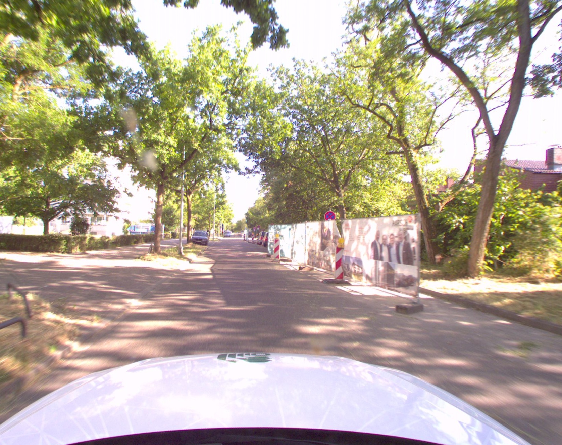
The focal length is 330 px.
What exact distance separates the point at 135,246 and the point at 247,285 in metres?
19.0

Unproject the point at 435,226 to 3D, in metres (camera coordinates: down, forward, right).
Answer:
(0.25, 18.96, 8.23)

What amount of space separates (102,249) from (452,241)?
20.1m

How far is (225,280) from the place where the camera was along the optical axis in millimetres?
10053

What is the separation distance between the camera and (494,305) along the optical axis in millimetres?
7469

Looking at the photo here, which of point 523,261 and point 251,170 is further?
point 251,170

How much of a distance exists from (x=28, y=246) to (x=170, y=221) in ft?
116

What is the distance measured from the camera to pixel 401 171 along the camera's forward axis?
23.2 metres

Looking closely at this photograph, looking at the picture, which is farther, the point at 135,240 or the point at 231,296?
the point at 135,240

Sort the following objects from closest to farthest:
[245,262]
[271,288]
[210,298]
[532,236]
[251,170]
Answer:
[210,298]
[271,288]
[532,236]
[245,262]
[251,170]

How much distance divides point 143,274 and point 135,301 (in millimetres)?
4022

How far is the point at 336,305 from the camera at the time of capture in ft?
23.1

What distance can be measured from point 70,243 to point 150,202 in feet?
182

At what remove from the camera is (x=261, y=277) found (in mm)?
10965

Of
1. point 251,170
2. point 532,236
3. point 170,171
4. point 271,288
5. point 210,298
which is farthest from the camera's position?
point 251,170

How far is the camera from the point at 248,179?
71.4ft

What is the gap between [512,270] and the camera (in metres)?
12.7

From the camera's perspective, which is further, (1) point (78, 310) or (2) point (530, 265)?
(2) point (530, 265)

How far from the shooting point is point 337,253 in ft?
34.4

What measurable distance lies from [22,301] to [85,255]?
437 inches

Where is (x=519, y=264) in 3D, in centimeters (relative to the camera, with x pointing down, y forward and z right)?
(144, 1254, 819)

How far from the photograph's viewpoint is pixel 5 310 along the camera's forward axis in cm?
456

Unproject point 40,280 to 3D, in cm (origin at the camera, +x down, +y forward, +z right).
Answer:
(151, 788, -643)
